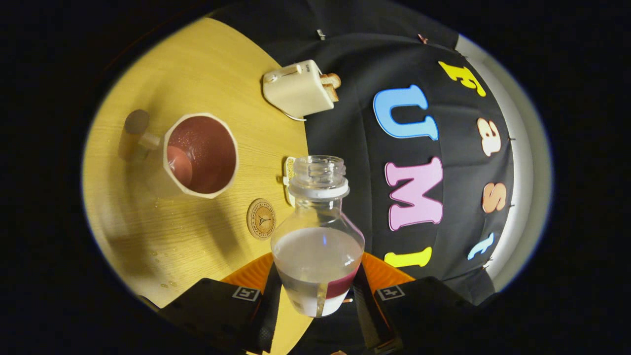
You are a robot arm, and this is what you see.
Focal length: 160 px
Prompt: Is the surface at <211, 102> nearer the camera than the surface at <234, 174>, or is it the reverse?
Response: surface at <234, 174>

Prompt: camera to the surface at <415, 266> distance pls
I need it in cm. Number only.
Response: 72.6

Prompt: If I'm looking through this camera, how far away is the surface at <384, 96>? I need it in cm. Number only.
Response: 60.7

